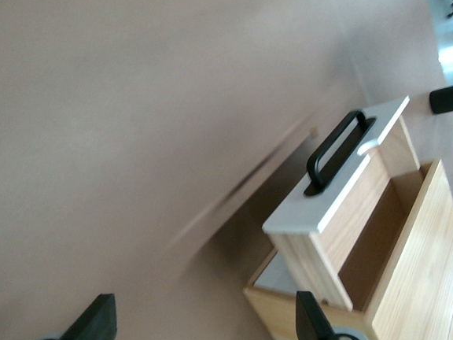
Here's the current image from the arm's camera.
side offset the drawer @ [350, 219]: 193 millimetres to the right
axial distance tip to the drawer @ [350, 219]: 285 millimetres
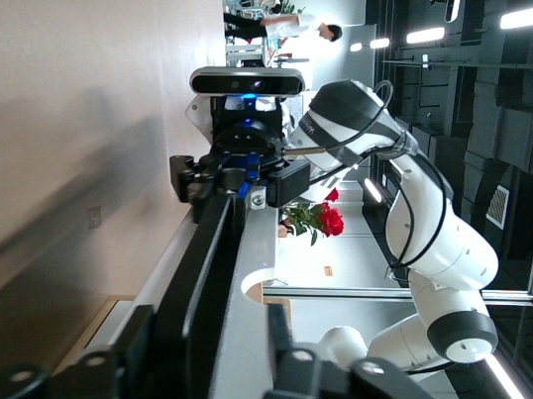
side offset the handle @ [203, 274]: 4 millimetres to the left
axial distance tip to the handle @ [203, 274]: 12 millimetres
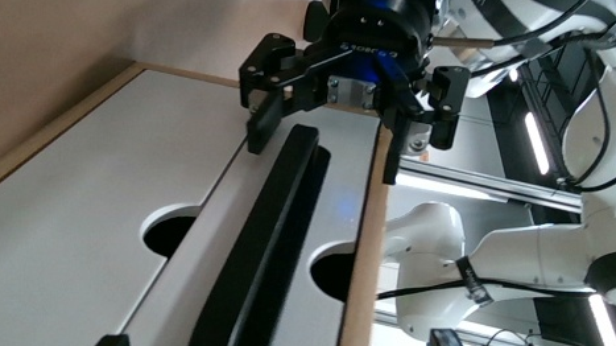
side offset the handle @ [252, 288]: 12 millimetres to the left
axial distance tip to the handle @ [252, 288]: 20 millimetres
